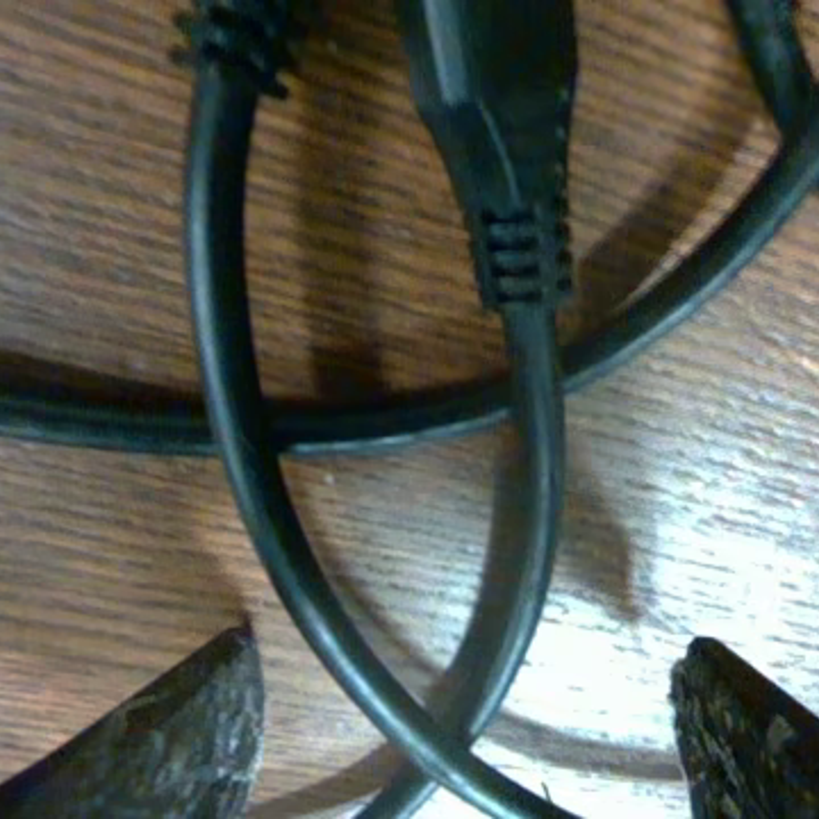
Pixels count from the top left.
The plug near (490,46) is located 2.9 in from the end effector's fingertips.
